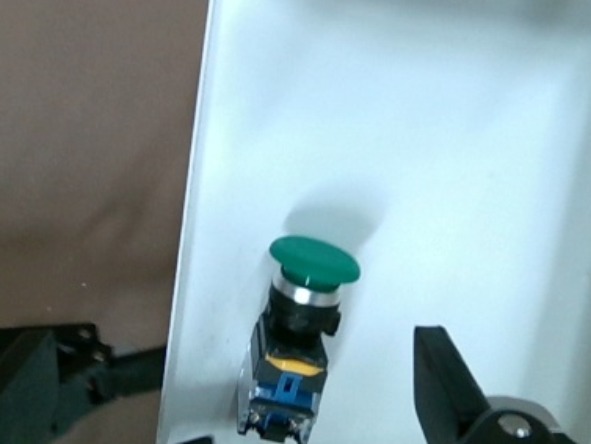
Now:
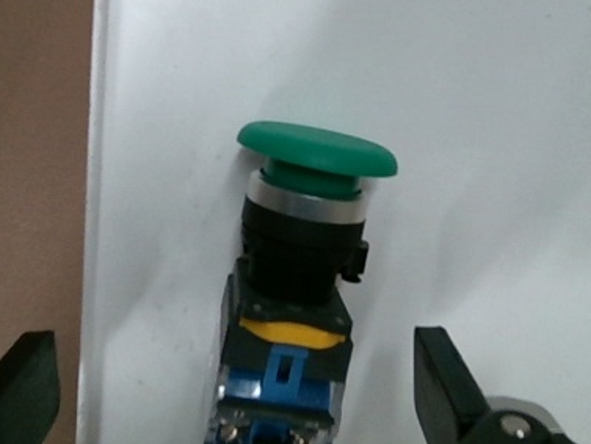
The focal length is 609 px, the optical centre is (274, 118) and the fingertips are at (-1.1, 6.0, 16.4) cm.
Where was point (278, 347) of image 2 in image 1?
[285, 373]
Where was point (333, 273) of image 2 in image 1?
[319, 332]
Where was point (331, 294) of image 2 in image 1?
[318, 343]
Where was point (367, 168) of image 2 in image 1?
[345, 273]
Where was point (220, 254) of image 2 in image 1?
[251, 308]
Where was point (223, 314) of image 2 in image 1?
[253, 348]
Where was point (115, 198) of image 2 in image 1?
[192, 274]
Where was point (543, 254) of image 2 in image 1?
[448, 321]
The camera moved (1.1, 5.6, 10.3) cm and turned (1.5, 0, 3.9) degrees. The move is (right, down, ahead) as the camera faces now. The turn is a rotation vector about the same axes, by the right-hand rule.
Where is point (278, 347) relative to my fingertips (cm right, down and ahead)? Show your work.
Same point in image 1: (285, 373)
Lens distortion: small
Without the rotation = (285, 373) rotated by (-1.5, 0, -3.9) degrees = (303, 391)
Disparity in y = 391 − 347 = 44 px
Pixels from centre = 391 − 118 = 273 px
Depth = (focal length × move down − pixels from centre × move ahead) ÷ disparity = (609 × 5.6 − 273 × 10.3) ÷ 44 = (3410.4 − 2811.9) ÷ 44 = 598.5 ÷ 44 = 13.6 cm
Right of the camera = (x − centre x) × depth ÷ focal length = (278 − 274) × 13.6 ÷ 609 = 0.1 cm
Down from the camera = (y − centre y) × depth ÷ focal length = (347 − 118) × 13.6 ÷ 609 = 5.1 cm
Offset = (right, down, depth) − fingertips = (0.1, 5.1, 13.6) − (-1.1, 6.0, 16.4) = (1.2, -0.9, -2.8) cm
Would the fingertips close on that exact spot? maybe
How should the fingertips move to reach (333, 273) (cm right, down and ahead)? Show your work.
Same point in image 1: (319, 332)
Lens distortion: small
Without the rotation = (319, 332) rotated by (-1.5, 0, -3.9) degrees = (335, 346)
Disparity in y = 346 − 273 = 73 px
Pixels from centre = 346 − 118 = 228 px
Depth = (focal length × move down − pixels from centre × move ahead) ÷ disparity = (609 × 5.6 − 228 × 10.3) ÷ 73 = (3410.4 − 2348.4) ÷ 73 = 1062 ÷ 73 = 14.5 cm
Right of the camera = (x − centre x) × depth ÷ focal length = (333 − 274) × 14.5 ÷ 609 = 1.4 cm
Down from the camera = (y − centre y) × depth ÷ focal length = (273 − 118) × 14.5 ÷ 609 = 3.7 cm
Offset = (right, down, depth) − fingertips = (1.4, 3.7, 14.5) − (-1.1, 6.0, 16.4) = (2.5, -2.3, -1.9) cm
Would the fingertips close on that exact spot? no
